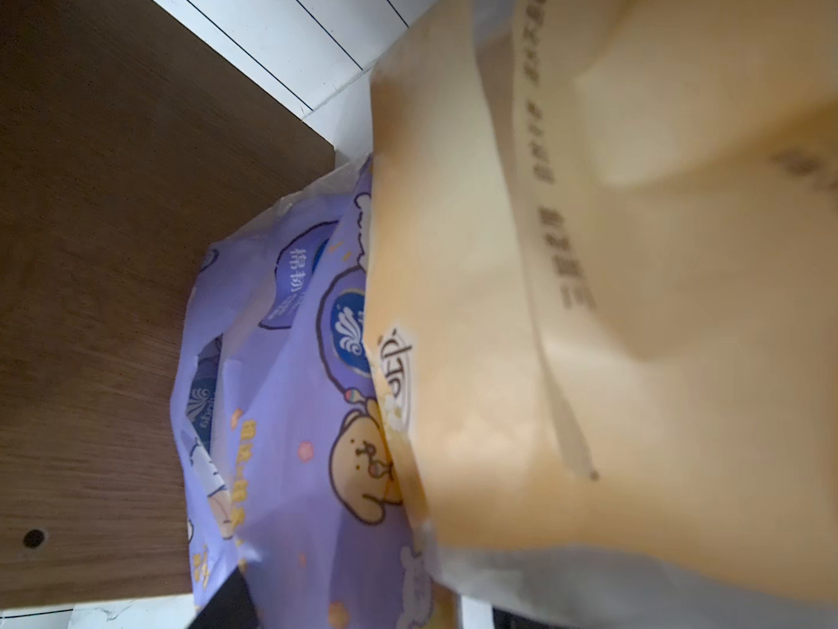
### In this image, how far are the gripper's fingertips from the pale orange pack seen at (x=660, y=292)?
3 in

